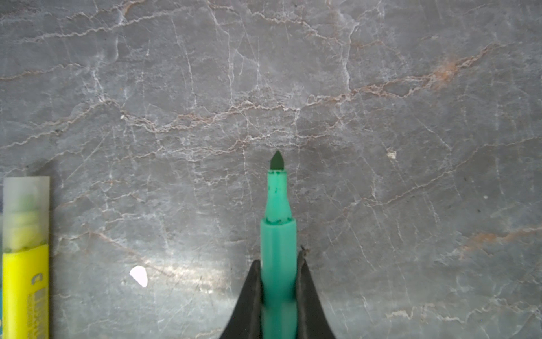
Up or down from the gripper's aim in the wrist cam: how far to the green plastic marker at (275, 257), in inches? 0.7 inches up in the tool frame.
